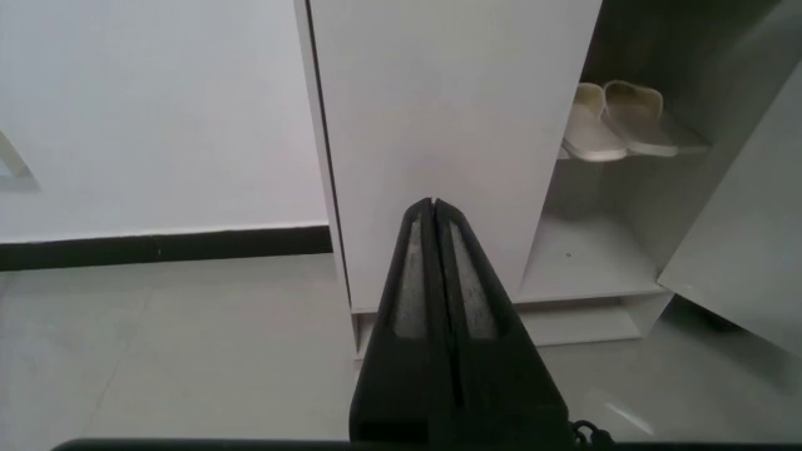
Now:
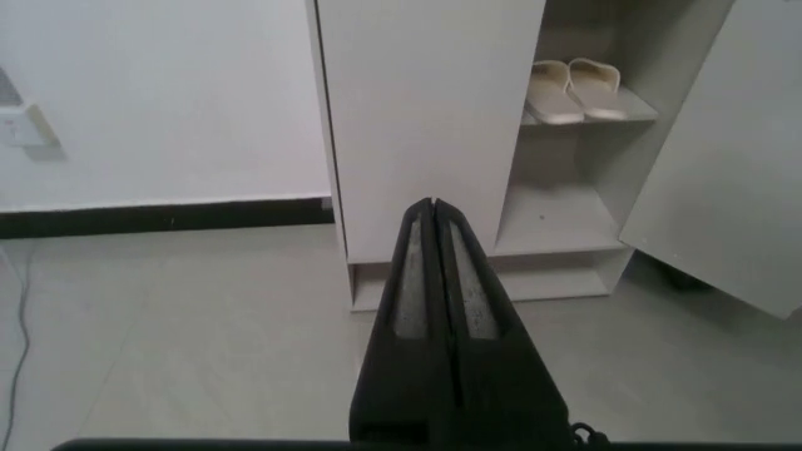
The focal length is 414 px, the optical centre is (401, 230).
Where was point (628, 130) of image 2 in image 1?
[670, 161]
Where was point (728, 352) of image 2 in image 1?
[784, 412]
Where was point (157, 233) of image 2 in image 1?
[143, 264]
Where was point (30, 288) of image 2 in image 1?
[1, 329]
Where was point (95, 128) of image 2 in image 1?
[70, 155]
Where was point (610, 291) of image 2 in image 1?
[644, 336]
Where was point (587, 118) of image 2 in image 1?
[629, 154]
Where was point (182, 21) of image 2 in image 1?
[161, 39]
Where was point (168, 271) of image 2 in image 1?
[153, 309]
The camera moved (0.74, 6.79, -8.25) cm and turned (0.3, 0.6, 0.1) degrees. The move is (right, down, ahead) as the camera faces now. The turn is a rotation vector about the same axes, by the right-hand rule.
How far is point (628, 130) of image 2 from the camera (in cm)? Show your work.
Match in image 1: (670, 161)
Lens distortion: small
Without the rotation = (670, 161) rotated by (-0.3, -0.6, -0.1) degrees = (664, 163)
Shift in x = 664 − 628 = 36 px
Pixels from centre = 664 − 401 = 263 px
Depth = (focal length × move right − pixels from centre × move ahead) ÷ shift = (414 × 0.74 − 263 × (-8.25)) ÷ 36 = (306.36 − (-2169.75)) ÷ 36 = 2476.11 ÷ 36 = 68.8 cm
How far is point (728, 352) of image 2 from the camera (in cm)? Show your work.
Match in image 1: (784, 412)
Lens distortion: small
Without the rotation = (784, 412) rotated by (-0.3, -0.6, -0.1) degrees = (777, 412)
Shift in y = 412 − 352 = 60 px
Pixels from centre = 412 − 230 = 182 px
Depth = (focal length × move down − pixels from centre × move ahead) ÷ shift = (414 × 6.79 − 182 × (-8.25)) ÷ 60 = (2811.06 − (-1501.5)) ÷ 60 = 4312.56 ÷ 60 = 71.9 cm
